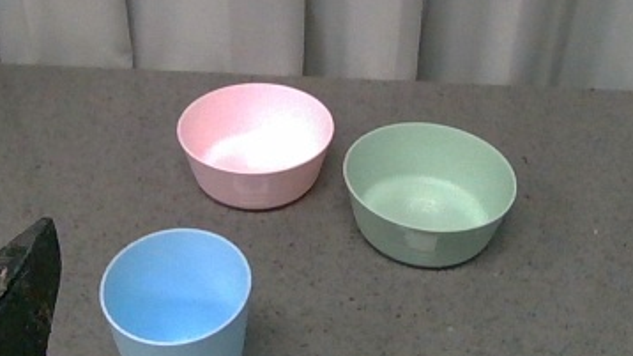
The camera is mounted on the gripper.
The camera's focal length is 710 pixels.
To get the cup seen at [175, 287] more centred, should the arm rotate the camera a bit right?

no

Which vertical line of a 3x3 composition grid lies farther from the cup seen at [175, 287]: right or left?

right

